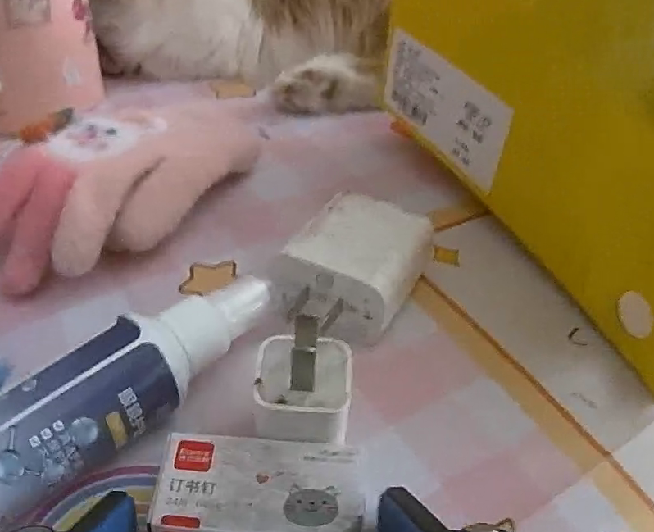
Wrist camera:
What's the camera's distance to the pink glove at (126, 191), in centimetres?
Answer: I'd estimate 22.7 centimetres.
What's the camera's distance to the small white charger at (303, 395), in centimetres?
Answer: I'd estimate 15.7 centimetres.
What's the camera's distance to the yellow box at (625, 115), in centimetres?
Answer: I'd estimate 18.8 centimetres.
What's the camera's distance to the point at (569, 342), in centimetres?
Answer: I'd estimate 21.8 centimetres.
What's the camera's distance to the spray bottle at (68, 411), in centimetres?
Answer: I'd estimate 14.6 centimetres.
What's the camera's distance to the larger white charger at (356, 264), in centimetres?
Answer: I'd estimate 20.3 centimetres.
